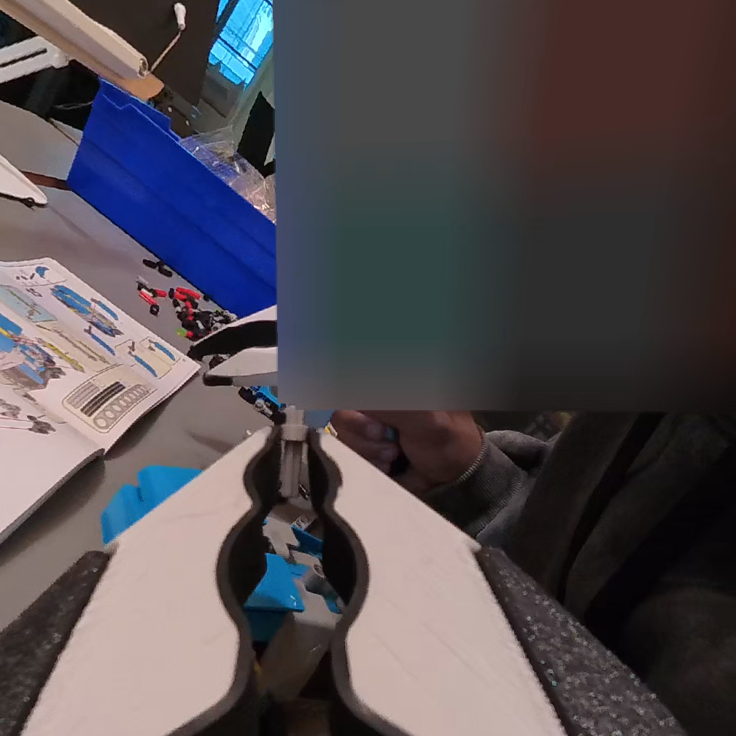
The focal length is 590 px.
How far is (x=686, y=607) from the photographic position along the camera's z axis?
0.796 feet

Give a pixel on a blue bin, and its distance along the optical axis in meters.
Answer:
[171, 184], 0.611 meters

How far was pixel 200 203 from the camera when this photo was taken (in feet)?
2.017

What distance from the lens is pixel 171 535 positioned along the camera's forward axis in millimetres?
91

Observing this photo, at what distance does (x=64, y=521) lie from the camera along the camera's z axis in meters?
0.211

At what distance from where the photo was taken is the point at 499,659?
2.85 inches

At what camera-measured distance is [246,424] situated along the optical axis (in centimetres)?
42.5

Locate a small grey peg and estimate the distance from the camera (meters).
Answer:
(292,461), 0.132 meters

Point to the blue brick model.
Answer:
(278, 586)

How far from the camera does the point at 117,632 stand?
70 mm

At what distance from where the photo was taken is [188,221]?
0.620 metres
